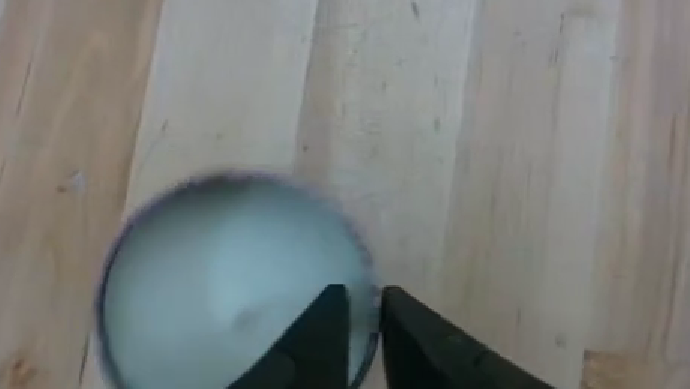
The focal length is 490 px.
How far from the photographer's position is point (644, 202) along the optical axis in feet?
0.477

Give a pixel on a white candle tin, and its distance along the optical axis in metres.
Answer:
(221, 301), 0.110 metres

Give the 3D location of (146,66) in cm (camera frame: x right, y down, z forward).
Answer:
(-5.5, -3.5, 13.4)

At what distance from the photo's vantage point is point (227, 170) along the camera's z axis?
133 mm

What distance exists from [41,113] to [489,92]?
0.413ft

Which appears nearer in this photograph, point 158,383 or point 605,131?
point 158,383

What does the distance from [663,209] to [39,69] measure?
182mm

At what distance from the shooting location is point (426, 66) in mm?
143

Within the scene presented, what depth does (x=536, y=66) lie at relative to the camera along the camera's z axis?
0.147 meters

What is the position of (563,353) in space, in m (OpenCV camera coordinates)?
(0.062, 0.045, 0.137)

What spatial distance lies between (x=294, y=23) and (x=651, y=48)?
4.22 inches

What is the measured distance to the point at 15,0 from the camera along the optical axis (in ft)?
0.435

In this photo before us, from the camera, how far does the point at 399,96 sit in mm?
141

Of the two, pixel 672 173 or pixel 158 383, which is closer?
pixel 158 383

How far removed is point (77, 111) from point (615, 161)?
0.154m

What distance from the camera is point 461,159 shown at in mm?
141

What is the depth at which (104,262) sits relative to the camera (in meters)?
0.126
